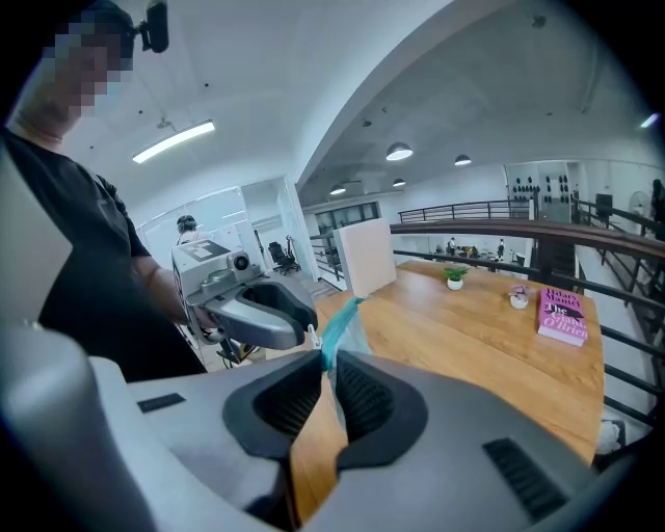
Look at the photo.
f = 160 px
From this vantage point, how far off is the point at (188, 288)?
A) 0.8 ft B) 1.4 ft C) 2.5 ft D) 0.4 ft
D
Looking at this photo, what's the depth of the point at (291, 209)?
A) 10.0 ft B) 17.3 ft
A
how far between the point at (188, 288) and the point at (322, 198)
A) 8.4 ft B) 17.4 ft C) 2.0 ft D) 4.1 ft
B
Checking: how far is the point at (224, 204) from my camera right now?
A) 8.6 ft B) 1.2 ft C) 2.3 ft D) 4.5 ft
A
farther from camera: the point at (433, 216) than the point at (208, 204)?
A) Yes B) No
A
